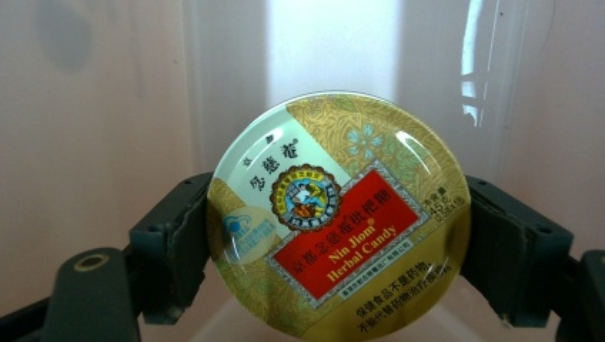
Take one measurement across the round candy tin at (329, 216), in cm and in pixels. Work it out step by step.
True span ≈ 6.1 cm
Opposite edges: (209, 216), (468, 216)
Span in the image = 468 - 209 = 259 px
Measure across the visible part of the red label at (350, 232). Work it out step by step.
True span ≈ 3.1 cm
Opposite edges: (296, 279), (396, 193)
Span in the image = sqrt((396 - 296)^2 + (279 - 193)^2) = 132 px
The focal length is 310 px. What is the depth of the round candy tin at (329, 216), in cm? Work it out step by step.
Distance = focal length * true span / span in the image = 310 * 6.1 / 259 = 7.3 cm
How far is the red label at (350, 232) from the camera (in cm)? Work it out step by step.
Distance = focal length * true span / span in the image = 310 * 3.1 / 132 = 7.3 cm
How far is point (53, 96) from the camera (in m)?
0.144
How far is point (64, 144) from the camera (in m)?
0.149
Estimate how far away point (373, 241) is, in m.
0.071
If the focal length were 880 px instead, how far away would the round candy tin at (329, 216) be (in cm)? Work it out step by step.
Distance = focal length * true span / span in the image = 880 * 6.1 / 259 = 20.7 cm
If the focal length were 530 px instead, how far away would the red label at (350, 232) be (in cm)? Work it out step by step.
Distance = focal length * true span / span in the image = 530 * 3.1 / 132 = 12.4 cm
